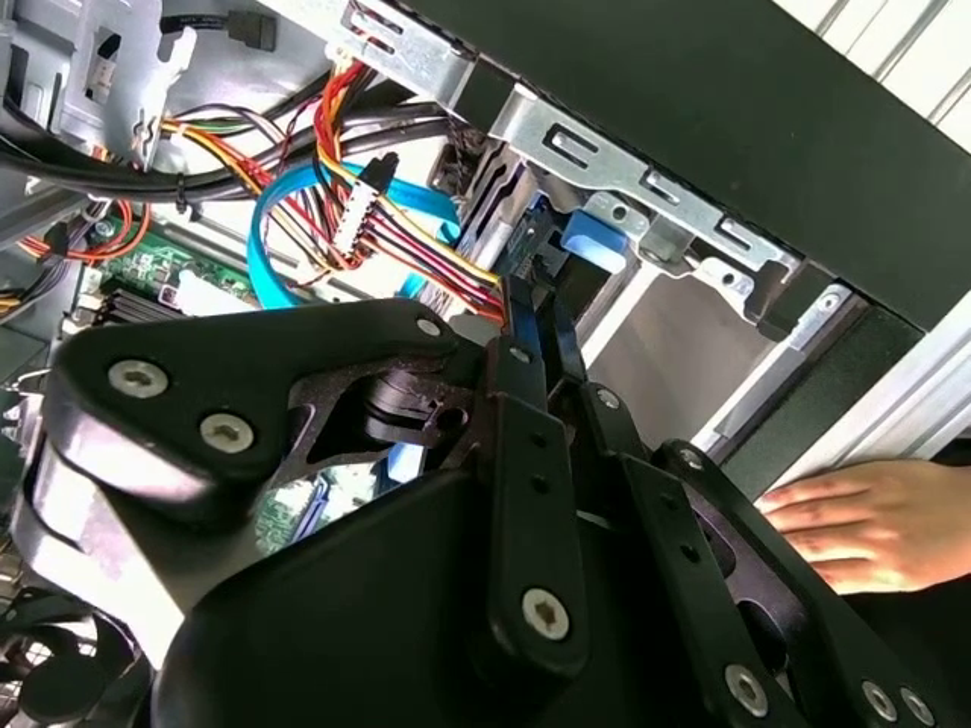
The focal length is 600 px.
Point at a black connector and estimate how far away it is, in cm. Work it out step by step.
Pixel: (254, 29)
Endpoints: (226, 26), (277, 34)
Size in pixels = sqrt((277 - 226)^2 + (34 - 26)^2) = 52 px
Real size ≈ 2.1 cm
Depth = focal length * real size / size in pixels = 600 * 2.1 / 52 = 24.2 cm
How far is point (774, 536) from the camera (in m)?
0.107
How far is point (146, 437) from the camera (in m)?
0.065
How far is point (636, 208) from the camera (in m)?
0.149
